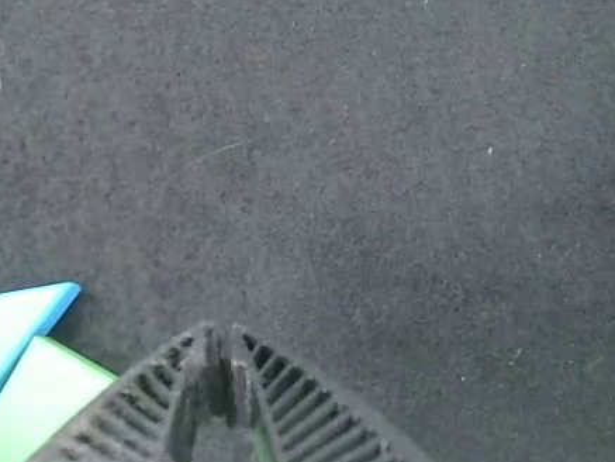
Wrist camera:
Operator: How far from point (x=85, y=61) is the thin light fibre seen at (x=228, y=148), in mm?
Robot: 51 mm
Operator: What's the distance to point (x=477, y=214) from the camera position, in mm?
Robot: 173 mm
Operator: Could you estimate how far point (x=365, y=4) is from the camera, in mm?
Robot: 187 mm
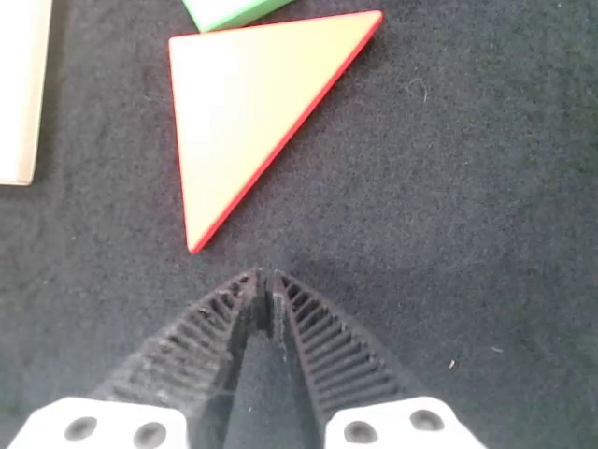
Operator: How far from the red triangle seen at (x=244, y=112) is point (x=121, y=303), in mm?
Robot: 73 mm
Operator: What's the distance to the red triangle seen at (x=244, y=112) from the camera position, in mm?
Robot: 132 mm
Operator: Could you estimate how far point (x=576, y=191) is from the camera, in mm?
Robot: 137 mm
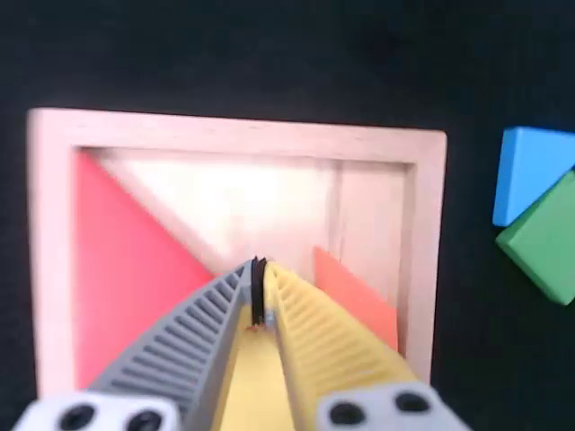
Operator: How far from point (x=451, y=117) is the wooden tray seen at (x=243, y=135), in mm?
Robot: 73 mm
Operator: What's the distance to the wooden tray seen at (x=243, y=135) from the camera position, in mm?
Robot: 127 mm
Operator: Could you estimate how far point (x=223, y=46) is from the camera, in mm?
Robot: 127 mm
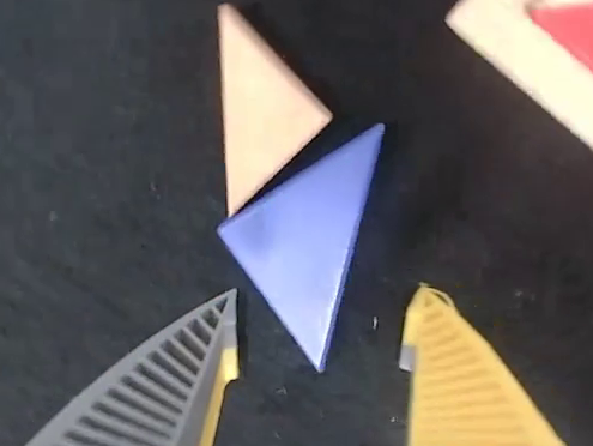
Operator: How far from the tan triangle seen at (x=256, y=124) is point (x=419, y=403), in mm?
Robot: 71 mm
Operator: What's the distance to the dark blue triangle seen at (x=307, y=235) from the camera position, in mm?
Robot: 139 mm
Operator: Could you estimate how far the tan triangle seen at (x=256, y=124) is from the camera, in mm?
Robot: 129 mm
